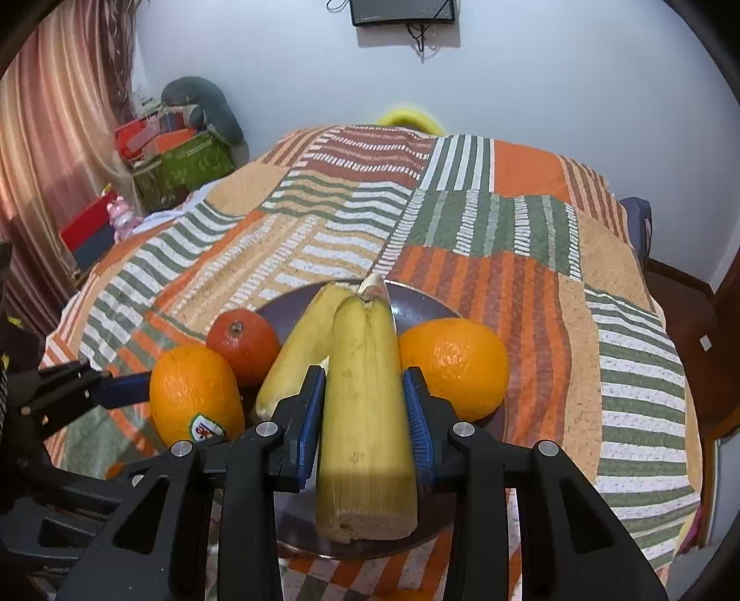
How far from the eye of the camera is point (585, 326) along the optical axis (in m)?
0.190

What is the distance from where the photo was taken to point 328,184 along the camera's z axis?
37.8 cm

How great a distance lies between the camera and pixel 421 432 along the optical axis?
0.082m

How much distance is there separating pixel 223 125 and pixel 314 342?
153.5 centimetres

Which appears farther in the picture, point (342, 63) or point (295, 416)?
point (342, 63)

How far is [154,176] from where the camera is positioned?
1.070 m

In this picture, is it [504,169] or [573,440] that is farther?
[504,169]

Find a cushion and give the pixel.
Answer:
[213, 106]

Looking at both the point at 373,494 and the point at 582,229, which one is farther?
the point at 582,229

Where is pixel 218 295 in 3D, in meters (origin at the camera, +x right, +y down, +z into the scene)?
(-0.139, -0.010, 0.252)

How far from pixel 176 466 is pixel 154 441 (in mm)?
161

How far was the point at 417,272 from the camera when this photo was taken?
259 millimetres

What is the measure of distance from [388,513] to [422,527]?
0.073 m

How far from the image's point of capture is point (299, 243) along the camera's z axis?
297 millimetres

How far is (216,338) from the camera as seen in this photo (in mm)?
156

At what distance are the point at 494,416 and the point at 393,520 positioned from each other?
0.109m

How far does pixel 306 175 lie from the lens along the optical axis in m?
0.387

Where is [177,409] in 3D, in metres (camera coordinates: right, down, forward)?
(-0.084, 0.047, 0.104)
